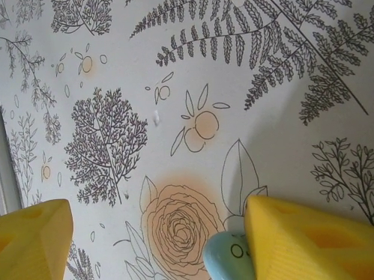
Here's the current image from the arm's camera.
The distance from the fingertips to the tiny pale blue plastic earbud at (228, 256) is 3 centimetres.
